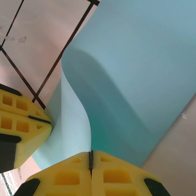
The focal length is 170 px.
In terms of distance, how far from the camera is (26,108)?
0.449ft

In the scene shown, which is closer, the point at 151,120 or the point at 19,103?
the point at 151,120

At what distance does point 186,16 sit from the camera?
99mm

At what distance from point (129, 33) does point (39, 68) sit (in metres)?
0.094

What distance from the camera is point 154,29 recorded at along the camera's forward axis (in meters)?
0.108

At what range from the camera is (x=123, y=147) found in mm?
111

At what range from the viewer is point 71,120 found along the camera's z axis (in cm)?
13.1

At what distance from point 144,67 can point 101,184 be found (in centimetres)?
7.6

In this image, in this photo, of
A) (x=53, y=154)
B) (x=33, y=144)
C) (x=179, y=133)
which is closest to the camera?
(x=179, y=133)

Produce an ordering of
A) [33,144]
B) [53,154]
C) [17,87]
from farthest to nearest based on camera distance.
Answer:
[17,87], [53,154], [33,144]

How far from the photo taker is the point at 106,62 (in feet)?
0.406

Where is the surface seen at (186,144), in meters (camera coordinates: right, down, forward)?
(0.048, 0.025, 0.094)

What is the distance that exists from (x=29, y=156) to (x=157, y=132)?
0.312 feet

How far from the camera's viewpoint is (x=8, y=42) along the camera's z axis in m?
0.199

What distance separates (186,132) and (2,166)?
123 mm

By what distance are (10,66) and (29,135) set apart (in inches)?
4.48

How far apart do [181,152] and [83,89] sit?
7.8cm

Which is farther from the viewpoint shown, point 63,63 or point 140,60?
point 63,63

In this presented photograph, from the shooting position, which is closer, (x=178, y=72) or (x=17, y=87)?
(x=178, y=72)

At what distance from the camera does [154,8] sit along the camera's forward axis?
0.109 metres

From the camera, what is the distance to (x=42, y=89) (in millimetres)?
158

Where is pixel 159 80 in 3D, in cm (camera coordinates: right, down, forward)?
(3.7, -1.0, 10.4)

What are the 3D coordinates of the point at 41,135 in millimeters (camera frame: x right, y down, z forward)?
(-45, 30, 129)
